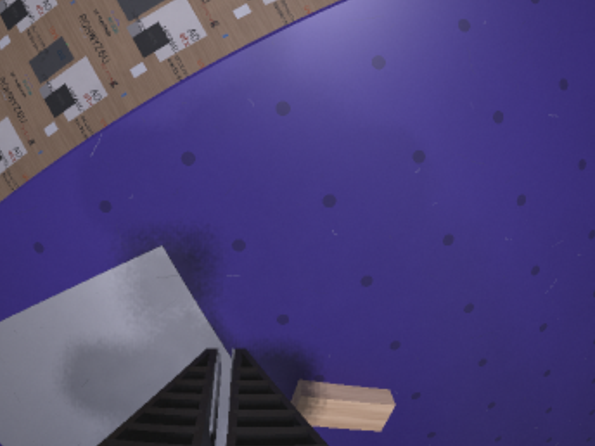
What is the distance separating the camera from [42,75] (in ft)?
2.98

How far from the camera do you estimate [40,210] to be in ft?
0.74

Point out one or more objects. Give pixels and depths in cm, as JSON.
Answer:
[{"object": "block", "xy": [343, 405], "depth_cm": 27.6}]

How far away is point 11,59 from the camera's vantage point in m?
0.88

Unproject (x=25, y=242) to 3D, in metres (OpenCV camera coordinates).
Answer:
(-0.178, 0.013, 0.232)

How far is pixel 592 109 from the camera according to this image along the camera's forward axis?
0.775 ft

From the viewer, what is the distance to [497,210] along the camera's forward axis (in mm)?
254

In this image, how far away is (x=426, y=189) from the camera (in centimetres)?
24.5

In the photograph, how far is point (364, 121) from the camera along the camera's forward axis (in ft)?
0.75

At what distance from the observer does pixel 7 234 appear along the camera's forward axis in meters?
0.23

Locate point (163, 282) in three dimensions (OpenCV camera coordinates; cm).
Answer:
(-8.3, 3.7, 24.9)
